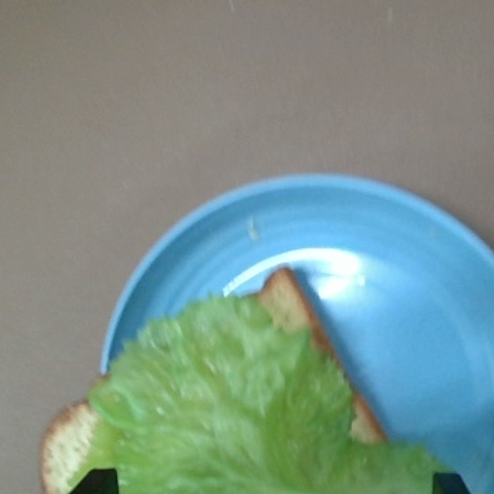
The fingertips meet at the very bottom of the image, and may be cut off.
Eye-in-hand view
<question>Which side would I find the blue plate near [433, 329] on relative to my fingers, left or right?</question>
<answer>Right.</answer>
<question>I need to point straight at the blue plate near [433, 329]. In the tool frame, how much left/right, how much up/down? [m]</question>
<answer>0.062 m right, then 0.035 m up.</answer>
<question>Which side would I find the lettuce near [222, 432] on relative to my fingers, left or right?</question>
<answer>Left.</answer>
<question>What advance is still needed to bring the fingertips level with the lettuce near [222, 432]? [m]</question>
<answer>~0.035 m.</answer>
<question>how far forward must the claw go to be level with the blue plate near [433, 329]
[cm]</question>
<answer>~7.2 cm.</answer>
